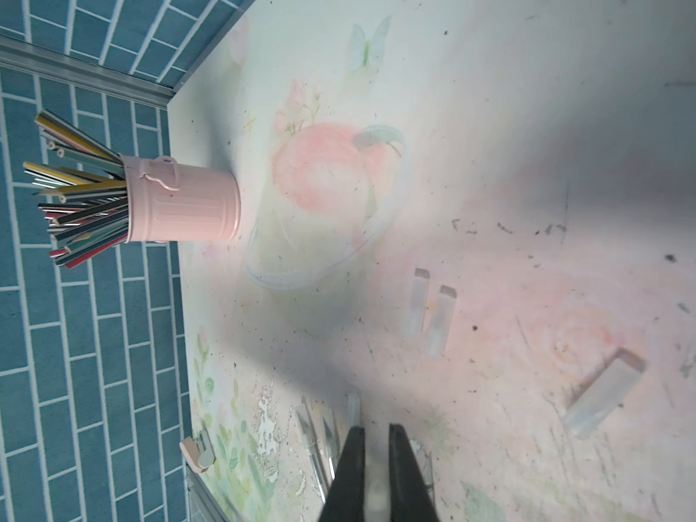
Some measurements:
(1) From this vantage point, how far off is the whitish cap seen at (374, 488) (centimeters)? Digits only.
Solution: 25.1
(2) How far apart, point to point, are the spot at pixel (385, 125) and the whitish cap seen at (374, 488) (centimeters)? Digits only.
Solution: 28.3
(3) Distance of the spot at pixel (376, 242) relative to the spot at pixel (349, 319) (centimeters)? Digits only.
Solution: 7.2
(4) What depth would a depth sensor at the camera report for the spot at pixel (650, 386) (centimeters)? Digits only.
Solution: 12.2
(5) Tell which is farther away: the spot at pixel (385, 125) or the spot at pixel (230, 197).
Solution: spot at pixel (230, 197)
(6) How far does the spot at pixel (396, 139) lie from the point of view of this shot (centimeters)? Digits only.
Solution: 21.8
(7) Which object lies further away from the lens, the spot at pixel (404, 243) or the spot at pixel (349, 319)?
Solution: spot at pixel (349, 319)
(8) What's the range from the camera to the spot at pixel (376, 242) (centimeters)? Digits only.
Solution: 23.6
